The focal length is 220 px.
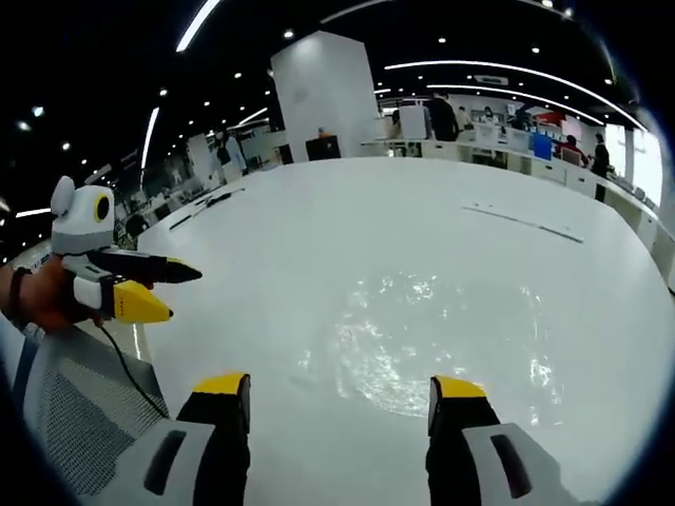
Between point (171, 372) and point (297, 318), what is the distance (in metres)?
0.18

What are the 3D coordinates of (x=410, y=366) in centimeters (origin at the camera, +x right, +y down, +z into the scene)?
(6.2, 8.3, 17.1)

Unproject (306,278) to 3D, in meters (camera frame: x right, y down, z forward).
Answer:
(-0.043, 0.011, 0.297)

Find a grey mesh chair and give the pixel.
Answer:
[79,432]

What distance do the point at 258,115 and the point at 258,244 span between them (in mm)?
5082

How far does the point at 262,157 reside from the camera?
395.2 cm

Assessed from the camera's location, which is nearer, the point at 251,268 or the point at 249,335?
the point at 249,335

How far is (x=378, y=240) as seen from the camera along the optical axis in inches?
13.70

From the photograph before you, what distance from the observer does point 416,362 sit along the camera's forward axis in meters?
0.17

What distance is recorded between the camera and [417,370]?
16.6 centimetres

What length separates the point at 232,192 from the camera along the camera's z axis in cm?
100.8

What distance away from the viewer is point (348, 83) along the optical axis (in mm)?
2005

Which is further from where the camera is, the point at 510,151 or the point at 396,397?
the point at 510,151

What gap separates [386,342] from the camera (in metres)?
0.20

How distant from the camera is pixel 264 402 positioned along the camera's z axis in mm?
161

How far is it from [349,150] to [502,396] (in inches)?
102.03

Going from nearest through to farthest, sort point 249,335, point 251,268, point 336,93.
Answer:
point 249,335, point 251,268, point 336,93

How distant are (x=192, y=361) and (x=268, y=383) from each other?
0.360 ft

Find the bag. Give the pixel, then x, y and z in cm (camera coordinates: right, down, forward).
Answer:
(422,343), at (7.8, 6.7, 18.7)
